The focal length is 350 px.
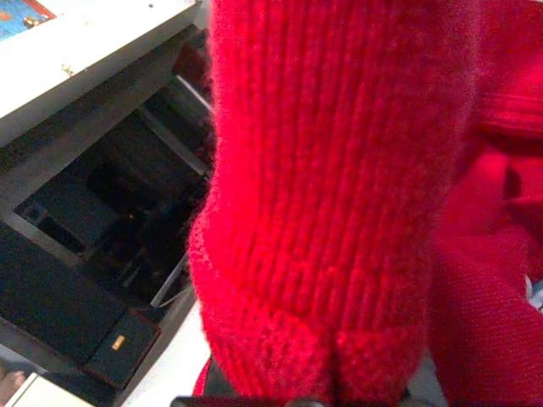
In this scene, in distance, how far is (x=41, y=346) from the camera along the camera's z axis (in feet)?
3.283

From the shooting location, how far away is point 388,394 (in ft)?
0.297

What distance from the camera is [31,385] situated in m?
0.945
